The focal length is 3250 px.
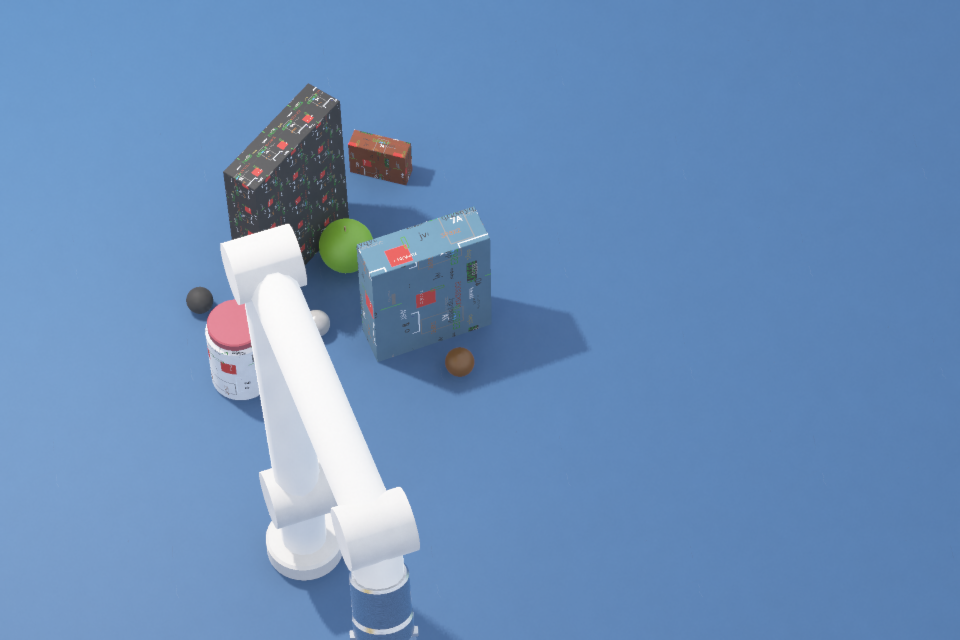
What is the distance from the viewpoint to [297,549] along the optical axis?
14.723 feet

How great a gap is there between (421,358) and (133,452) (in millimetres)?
439

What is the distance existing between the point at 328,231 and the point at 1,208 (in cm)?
51.2

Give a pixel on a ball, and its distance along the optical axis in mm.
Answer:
[199,300], 4746 mm

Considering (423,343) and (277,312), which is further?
(423,343)

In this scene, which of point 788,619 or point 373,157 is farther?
point 373,157

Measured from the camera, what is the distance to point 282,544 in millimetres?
4508

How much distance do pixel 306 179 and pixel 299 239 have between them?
118 millimetres

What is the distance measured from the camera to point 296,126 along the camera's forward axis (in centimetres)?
461.6

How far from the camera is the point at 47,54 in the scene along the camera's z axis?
5.062 meters

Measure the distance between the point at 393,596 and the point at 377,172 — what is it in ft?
3.486

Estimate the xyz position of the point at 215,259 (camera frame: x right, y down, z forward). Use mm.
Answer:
(-393, -90, 4832)

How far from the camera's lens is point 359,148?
4.865 m

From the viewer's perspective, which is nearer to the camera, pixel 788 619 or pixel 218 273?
pixel 788 619

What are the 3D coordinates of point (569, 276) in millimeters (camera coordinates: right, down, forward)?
(132, -64, 4806)

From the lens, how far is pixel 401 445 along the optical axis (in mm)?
4640

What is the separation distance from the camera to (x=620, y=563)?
4.524m

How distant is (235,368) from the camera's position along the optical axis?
4.614 metres
